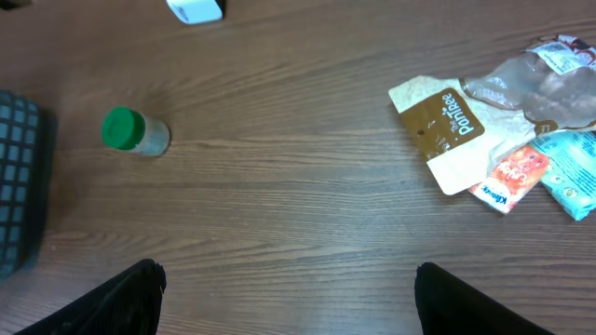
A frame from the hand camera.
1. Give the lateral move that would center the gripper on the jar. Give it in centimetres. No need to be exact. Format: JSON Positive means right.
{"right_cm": -25}
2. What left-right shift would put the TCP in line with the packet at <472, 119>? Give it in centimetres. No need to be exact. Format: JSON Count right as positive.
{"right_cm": 19}
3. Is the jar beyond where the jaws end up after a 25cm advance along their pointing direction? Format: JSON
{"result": true}
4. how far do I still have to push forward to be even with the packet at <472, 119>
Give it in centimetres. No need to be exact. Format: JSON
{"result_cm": 24}
